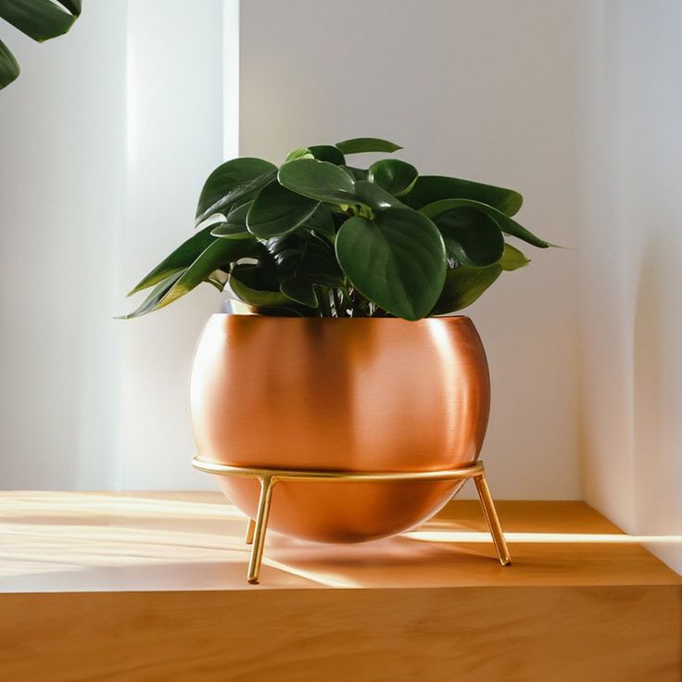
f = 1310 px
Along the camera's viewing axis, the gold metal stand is 29.9 inches out.
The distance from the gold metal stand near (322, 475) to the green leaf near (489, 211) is 7.3 inches.
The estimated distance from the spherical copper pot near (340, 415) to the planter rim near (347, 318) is 2.3 inches.
